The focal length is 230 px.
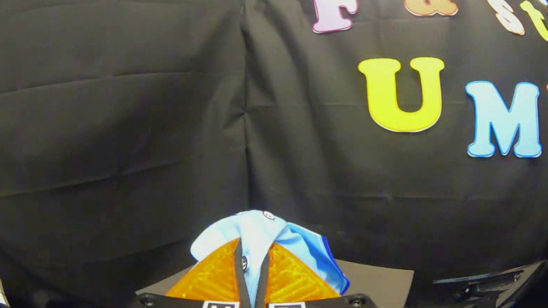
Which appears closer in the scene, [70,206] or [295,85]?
[70,206]

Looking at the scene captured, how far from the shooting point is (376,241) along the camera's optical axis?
847 millimetres

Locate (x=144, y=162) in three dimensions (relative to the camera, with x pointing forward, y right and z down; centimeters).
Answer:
(72.0, -45.3, 3.7)

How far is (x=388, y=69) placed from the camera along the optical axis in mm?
746

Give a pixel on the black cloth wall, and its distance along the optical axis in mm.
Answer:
[98,117], 581 mm

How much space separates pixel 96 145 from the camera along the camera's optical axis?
23.17 inches

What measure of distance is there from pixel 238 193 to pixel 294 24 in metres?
0.903

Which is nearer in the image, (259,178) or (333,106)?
(333,106)

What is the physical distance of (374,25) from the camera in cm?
71.9

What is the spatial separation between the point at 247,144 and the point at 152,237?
61.4 cm

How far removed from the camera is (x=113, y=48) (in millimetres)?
573

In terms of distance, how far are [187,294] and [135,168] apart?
76.7 cm

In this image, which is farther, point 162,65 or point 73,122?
point 162,65

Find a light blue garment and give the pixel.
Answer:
[259, 235]

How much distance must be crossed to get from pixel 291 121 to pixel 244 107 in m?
0.223

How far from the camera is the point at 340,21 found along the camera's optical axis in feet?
2.550

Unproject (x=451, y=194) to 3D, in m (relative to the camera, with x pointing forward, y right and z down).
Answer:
(0.678, 0.685, 0.180)

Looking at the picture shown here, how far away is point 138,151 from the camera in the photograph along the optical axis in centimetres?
70.1

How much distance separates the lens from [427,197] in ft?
2.410
